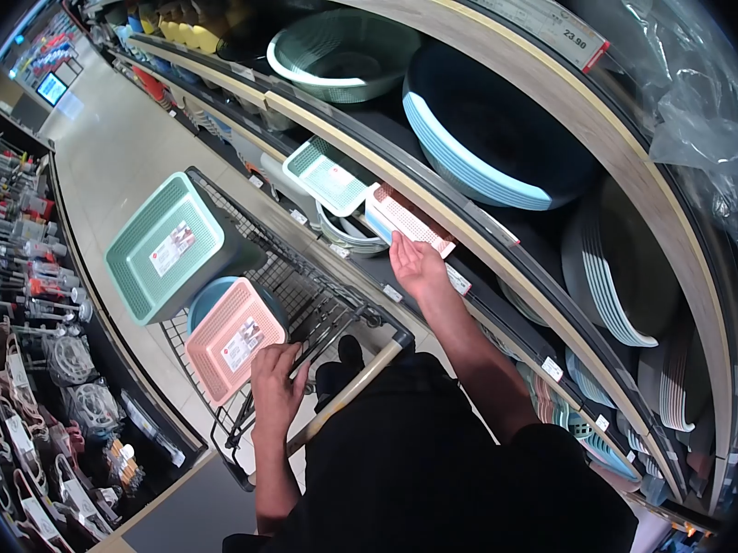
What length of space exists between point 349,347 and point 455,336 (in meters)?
1.055

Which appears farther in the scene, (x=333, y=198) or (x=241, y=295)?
(x=333, y=198)

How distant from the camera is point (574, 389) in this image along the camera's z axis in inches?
26.41

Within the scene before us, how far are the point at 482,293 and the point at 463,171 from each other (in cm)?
48.0

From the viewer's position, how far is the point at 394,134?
0.427 m

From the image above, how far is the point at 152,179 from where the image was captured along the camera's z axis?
4.930 feet

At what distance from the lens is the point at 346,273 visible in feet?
4.598

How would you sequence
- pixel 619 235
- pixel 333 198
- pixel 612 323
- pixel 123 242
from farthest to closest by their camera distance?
pixel 333 198, pixel 123 242, pixel 619 235, pixel 612 323

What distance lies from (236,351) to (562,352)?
35.24 inches

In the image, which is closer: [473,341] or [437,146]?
[437,146]

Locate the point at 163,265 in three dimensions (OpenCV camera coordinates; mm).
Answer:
(-503, -30, 561)

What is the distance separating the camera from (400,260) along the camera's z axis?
50.7 cm

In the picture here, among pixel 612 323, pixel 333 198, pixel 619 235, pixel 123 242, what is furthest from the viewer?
pixel 333 198

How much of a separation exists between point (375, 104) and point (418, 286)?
32.2 cm

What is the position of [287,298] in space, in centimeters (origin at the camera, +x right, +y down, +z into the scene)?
(-29.4, 7.9, 100.2)

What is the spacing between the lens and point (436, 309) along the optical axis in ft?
1.365

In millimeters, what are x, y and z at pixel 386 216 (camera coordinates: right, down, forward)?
(37, -128, 600)

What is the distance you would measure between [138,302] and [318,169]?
59.8 centimetres

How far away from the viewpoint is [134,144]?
1.562 m

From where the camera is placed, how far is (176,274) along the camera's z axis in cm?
54.1

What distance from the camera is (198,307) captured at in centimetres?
63.2

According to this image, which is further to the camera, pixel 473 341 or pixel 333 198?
pixel 333 198

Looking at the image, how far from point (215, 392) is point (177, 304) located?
240 millimetres
